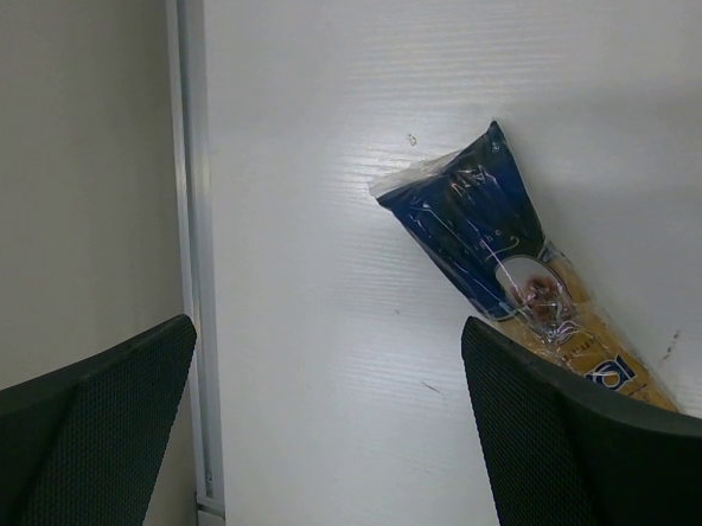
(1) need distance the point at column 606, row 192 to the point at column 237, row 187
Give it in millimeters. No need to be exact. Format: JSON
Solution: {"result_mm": 245}
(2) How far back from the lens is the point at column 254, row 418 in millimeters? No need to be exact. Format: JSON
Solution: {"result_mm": 385}
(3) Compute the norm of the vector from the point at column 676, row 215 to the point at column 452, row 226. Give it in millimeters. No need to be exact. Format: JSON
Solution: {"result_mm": 125}
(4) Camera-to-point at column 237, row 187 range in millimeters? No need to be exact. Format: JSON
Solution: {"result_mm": 348}
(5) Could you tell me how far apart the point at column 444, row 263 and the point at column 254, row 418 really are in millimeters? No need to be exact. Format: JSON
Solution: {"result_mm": 219}
